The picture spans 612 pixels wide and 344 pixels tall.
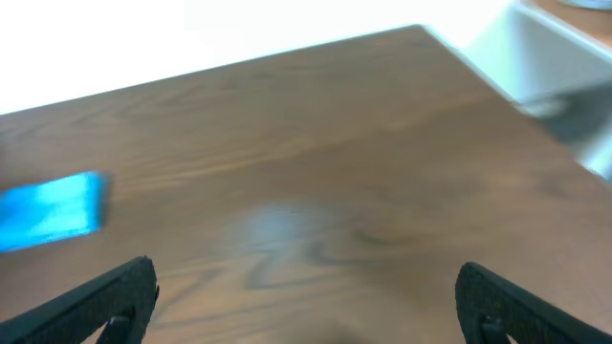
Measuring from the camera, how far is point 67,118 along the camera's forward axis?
68.7 cm

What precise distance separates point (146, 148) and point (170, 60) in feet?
0.851

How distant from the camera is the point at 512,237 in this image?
443mm

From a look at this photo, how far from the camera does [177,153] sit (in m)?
0.595

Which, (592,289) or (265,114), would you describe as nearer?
(592,289)

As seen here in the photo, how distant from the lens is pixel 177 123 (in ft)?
2.133

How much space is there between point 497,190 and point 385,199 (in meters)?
0.180

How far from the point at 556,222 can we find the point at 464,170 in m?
0.144

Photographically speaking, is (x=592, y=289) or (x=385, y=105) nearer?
(x=592, y=289)

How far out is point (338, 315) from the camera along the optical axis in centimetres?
39.4

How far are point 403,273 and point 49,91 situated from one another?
856 millimetres

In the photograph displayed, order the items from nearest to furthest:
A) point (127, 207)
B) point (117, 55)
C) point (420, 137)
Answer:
point (127, 207) → point (420, 137) → point (117, 55)

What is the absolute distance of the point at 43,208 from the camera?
1.600 feet

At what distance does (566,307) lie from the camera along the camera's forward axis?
38.1 centimetres

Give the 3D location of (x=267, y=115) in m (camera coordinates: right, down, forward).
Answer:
(-0.074, -0.115, 0.646)

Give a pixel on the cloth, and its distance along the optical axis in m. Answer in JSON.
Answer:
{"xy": [53, 213], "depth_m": 0.481}

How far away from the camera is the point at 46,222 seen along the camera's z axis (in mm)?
472

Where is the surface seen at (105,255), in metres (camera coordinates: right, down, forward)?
(-0.301, 0.130, 0.469)
